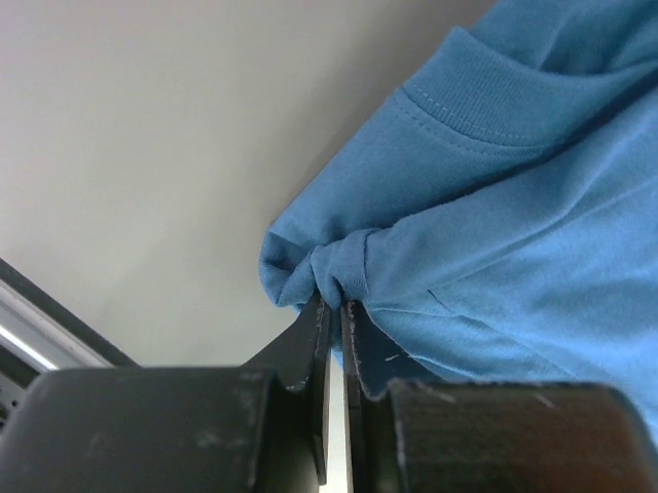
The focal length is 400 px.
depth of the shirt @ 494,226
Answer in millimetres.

118 millimetres.

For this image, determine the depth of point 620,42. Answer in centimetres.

10.2 centimetres.

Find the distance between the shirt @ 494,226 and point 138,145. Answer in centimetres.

12.1 centimetres.

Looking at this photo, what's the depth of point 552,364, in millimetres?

143 millimetres.

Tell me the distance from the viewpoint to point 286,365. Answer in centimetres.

7.9 centimetres.

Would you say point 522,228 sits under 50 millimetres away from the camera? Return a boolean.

False

